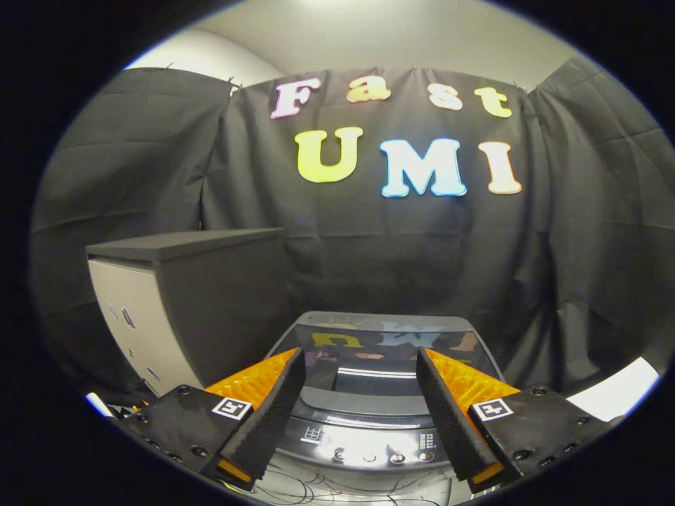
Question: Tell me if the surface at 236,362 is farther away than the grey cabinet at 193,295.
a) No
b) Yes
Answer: b

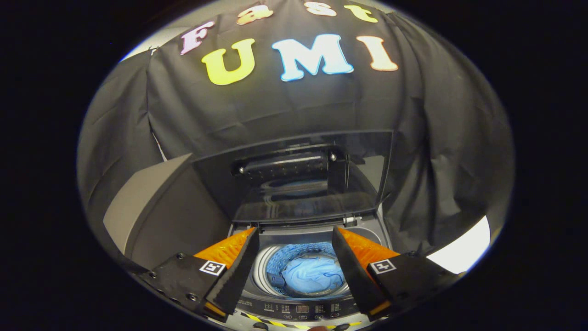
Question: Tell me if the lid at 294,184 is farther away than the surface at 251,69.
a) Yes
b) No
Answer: b

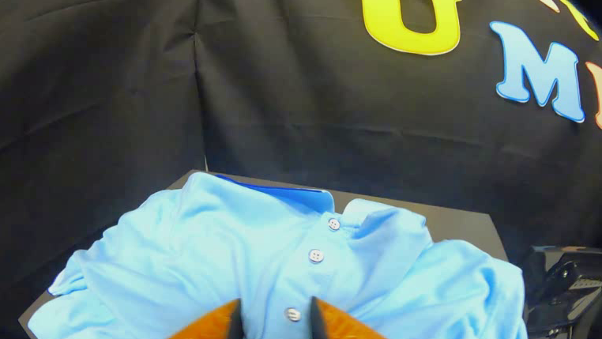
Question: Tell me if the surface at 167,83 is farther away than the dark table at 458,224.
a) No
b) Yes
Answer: b

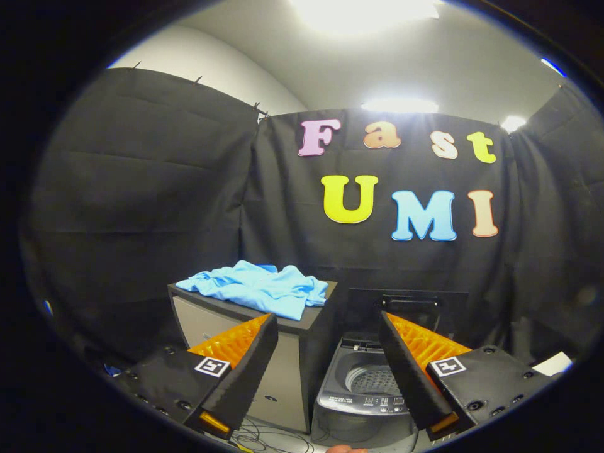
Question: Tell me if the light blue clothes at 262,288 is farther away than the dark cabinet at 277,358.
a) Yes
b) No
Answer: a

